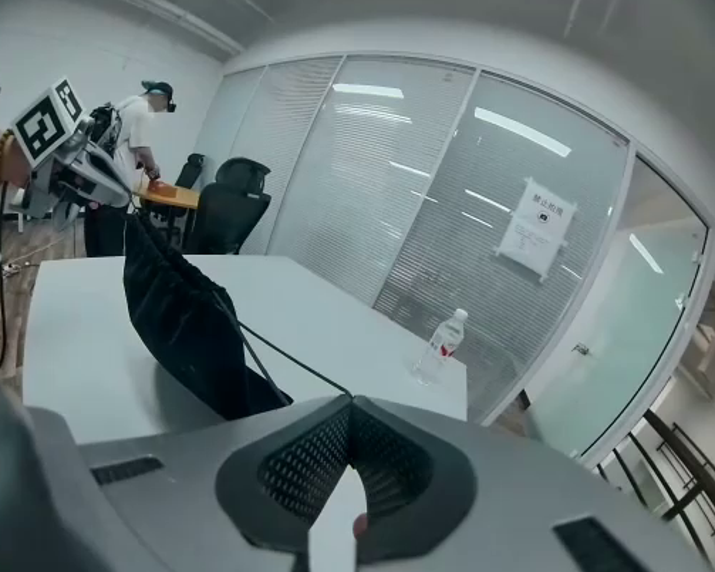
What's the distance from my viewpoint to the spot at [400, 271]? 135.9 cm
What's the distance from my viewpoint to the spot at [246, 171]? 91.2 cm
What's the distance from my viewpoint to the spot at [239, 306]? 52.7 cm
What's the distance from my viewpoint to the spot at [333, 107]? 142.4 cm
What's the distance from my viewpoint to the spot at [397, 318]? 139.9 cm
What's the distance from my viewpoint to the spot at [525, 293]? 105.4 cm
